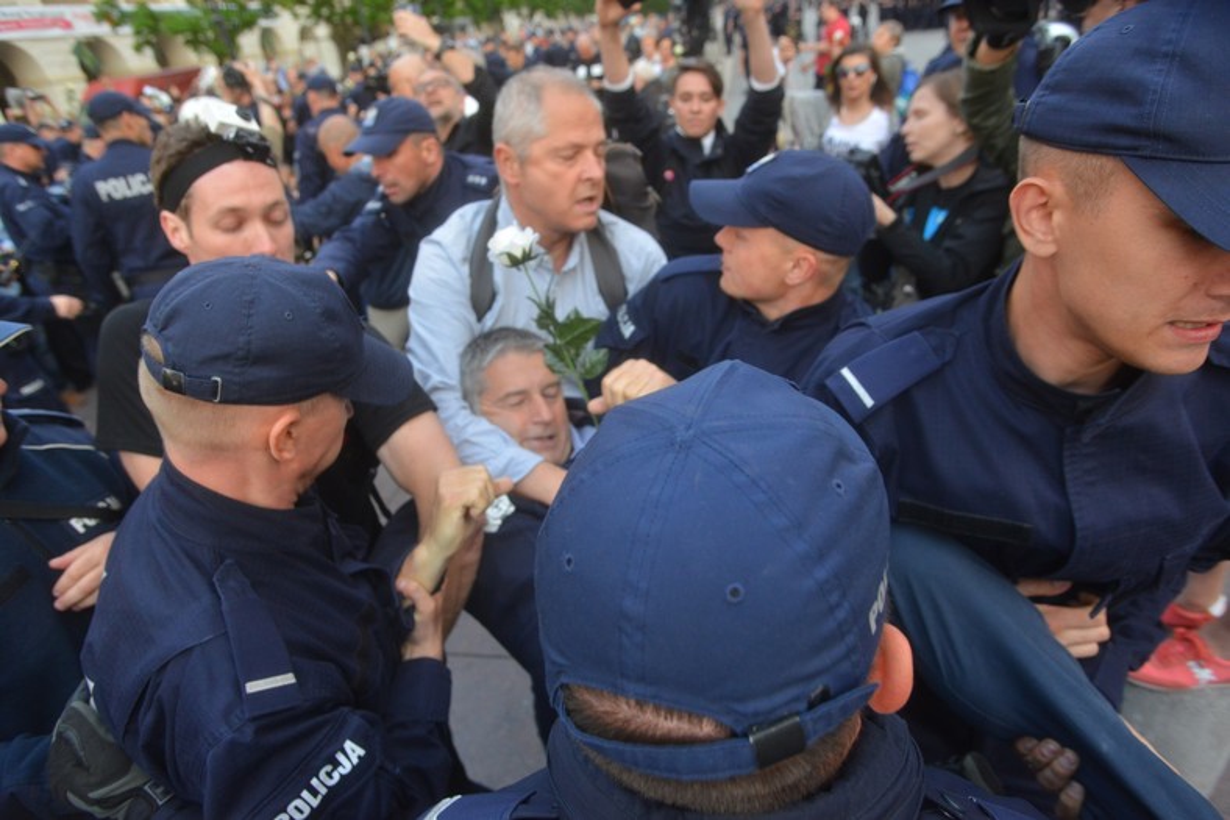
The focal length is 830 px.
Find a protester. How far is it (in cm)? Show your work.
Location: (258, 224)
Edge pixels: (155, 149), (455, 613)
Apparent size = √((455 - 155)² + (613 - 149)²) = 553 px
True size ≈ 60.4 cm
Distance from the camera = focal length · true size / apparent size = 830 · 60.4 / 553 = 90.7 cm
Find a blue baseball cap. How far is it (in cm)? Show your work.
Location: (718, 569)
Edge pixels: (690, 778), (746, 366)
Apparent size = √((746 - 690)² + (778 - 366)²) = 416 px
True size ≈ 22.0 cm
Distance from the camera = focal length · true size / apparent size = 830 · 22.0 / 416 = 43.9 cm
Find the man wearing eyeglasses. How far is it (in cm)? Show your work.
Location: (448, 86)
Edge pixels: (401, 10), (489, 155)
Apparent size = √((489 - 401)² + (155 - 10)²) = 170 px
True size ≈ 41.8 cm
Distance from the camera = focal length · true size / apparent size = 830 · 41.8 / 170 = 204.1 cm
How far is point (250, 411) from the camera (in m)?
0.646
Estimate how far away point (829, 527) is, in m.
0.442
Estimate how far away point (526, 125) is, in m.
1.034
